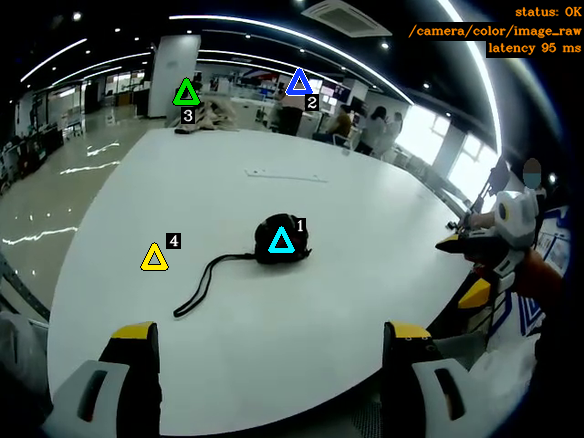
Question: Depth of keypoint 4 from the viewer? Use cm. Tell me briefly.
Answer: Keypoint 4 lies at roughly 28.3 cm from the camera.

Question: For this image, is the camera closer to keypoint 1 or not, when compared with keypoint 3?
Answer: Yes

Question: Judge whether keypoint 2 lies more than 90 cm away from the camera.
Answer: Yes

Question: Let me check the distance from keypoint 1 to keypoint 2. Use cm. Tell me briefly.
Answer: From keypoint 1 to keypoint 2 it is 304.8 cm.

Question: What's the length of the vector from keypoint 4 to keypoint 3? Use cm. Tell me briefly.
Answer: As the crow flies, keypoint 4 to keypoint 3 is 368.8 cm.

